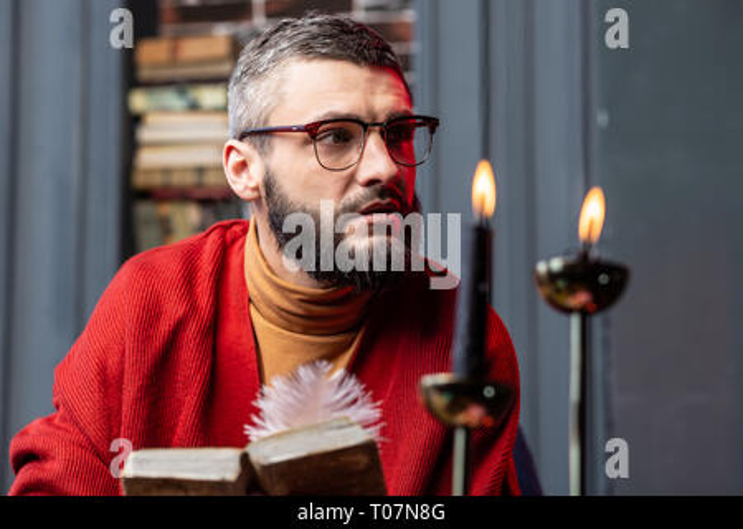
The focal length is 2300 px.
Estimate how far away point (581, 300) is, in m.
1.530
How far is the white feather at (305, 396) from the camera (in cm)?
219.2
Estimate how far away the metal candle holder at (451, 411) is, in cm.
144.1
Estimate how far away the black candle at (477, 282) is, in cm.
141.9
